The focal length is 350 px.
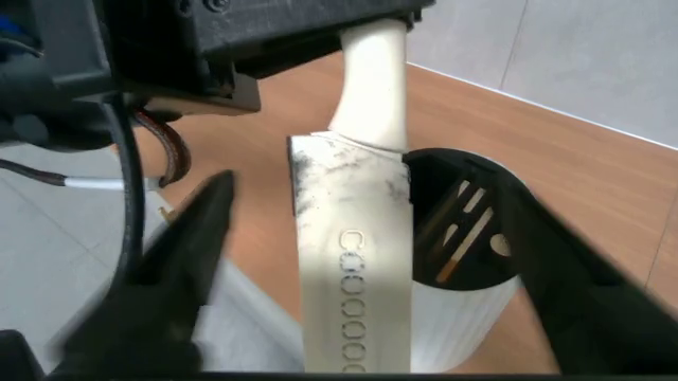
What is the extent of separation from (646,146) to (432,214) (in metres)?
0.528

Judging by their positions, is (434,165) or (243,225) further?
(243,225)

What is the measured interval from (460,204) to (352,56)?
183mm

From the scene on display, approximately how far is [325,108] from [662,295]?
604mm

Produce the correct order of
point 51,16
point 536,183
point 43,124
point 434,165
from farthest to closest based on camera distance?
point 536,183, point 434,165, point 43,124, point 51,16

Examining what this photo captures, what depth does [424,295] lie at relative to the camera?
0.246 metres

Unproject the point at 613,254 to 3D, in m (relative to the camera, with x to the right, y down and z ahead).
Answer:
(0.364, 0.086, 0.451)

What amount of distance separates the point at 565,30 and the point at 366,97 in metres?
0.584

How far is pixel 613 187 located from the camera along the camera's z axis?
20.56 inches

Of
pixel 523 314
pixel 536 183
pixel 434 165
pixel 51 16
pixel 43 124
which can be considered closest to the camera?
pixel 51 16

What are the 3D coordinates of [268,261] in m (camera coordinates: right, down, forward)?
(-0.097, 0.104, 0.496)

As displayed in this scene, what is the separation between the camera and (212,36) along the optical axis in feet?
0.425

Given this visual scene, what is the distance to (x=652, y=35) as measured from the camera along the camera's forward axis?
1.604 feet

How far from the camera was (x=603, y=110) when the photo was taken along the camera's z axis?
588mm

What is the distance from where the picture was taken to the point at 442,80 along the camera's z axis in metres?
0.748

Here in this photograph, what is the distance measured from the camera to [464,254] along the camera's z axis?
0.261m

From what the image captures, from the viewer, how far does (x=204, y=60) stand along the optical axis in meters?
0.137

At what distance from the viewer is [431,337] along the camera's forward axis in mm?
279

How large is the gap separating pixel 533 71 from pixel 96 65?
700 mm

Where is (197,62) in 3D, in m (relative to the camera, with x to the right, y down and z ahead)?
(-0.055, -0.050, 0.138)

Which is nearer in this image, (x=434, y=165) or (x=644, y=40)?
(x=434, y=165)

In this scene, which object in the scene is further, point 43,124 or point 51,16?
point 43,124

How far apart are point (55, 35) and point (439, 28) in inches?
28.26
